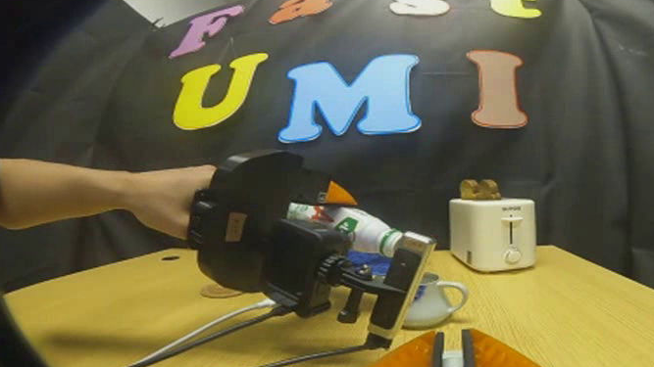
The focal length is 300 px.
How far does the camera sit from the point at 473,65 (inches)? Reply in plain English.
26.4 in.

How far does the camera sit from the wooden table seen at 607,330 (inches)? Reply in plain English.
6.4 in.

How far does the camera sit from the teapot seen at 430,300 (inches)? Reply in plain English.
11.7 in.

